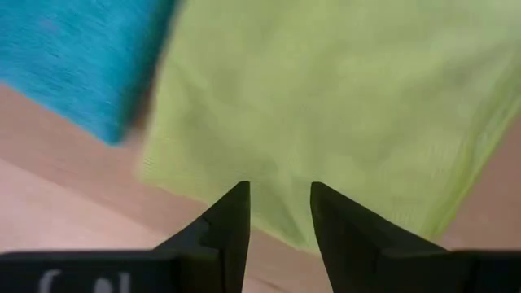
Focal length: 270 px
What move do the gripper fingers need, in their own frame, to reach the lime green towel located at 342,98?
That's 3.0 cm to the right, 3.2 cm up and 3.5 cm forward.

